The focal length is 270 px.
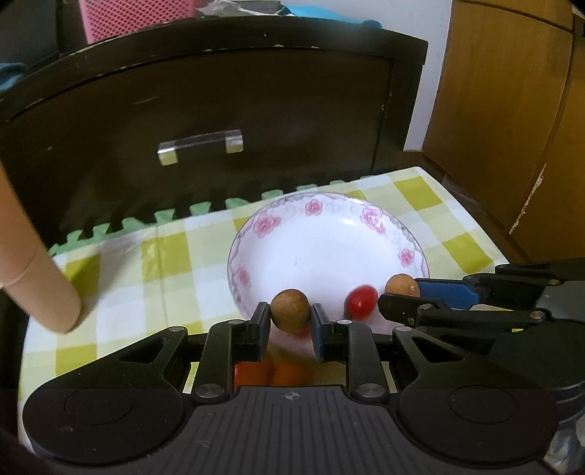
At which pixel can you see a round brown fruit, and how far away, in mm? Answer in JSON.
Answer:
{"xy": [290, 305], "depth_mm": 144}

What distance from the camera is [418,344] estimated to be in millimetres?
85

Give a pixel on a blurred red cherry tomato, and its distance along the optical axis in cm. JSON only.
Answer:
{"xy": [361, 301], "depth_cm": 21.7}

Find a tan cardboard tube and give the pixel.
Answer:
(40, 292)

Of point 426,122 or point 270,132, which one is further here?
point 426,122

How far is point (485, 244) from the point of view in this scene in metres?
0.299

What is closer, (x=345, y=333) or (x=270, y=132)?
(x=345, y=333)

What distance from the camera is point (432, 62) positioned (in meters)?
0.642

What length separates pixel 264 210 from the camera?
278 millimetres

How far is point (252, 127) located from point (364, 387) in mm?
282

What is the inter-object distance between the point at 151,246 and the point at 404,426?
299mm

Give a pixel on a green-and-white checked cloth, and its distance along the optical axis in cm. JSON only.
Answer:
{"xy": [121, 277], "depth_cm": 25.0}

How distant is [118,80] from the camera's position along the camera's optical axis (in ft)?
0.622

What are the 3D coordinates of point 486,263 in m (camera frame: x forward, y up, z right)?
(0.279, -0.020, 0.242)

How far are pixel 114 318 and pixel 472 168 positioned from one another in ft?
2.961

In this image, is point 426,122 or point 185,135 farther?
point 426,122

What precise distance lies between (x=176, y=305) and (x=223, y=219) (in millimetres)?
119

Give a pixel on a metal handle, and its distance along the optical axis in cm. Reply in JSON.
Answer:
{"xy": [234, 141], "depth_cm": 26.7}

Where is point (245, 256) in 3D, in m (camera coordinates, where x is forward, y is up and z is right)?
(0.251, -0.009, -0.043)

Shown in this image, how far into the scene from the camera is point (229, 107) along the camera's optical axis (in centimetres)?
25.4

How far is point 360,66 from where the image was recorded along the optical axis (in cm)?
25.5

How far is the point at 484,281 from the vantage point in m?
0.138
